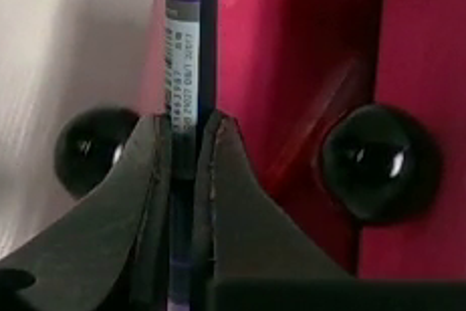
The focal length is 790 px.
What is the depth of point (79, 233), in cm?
8.9
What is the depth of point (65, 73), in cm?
32.6
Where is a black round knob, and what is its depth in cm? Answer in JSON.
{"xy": [380, 162], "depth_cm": 18.8}
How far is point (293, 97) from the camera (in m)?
0.273
